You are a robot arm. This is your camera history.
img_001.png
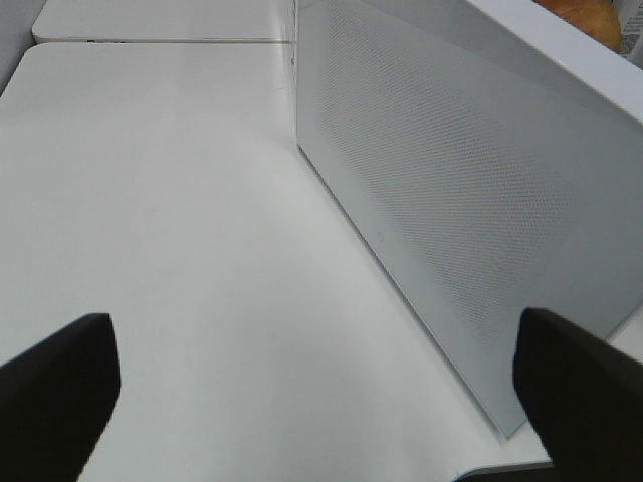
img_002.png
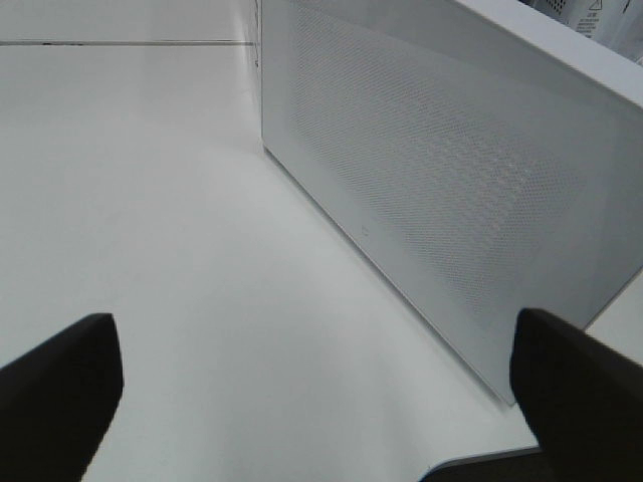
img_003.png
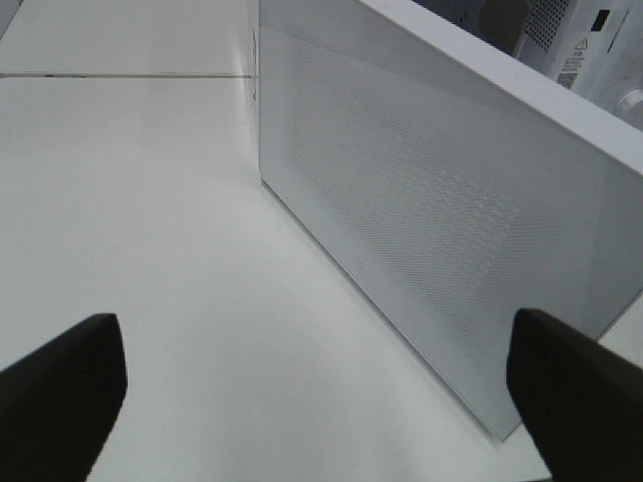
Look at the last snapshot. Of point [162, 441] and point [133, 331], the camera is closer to point [162, 441].
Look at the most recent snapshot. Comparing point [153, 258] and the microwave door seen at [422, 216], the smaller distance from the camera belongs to the microwave door seen at [422, 216].
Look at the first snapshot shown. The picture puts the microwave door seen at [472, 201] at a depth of 315 mm.
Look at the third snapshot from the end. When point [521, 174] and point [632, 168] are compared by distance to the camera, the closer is point [632, 168].
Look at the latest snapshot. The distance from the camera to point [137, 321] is 408 mm.
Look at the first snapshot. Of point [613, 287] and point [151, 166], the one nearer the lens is point [613, 287].
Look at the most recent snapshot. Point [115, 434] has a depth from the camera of 348 mm.
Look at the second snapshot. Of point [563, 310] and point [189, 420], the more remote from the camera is point [189, 420].
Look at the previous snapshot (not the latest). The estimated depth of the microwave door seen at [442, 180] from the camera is 310 mm.
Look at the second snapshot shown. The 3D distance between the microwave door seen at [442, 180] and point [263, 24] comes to 211 mm.
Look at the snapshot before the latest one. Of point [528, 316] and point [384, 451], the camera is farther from point [384, 451].
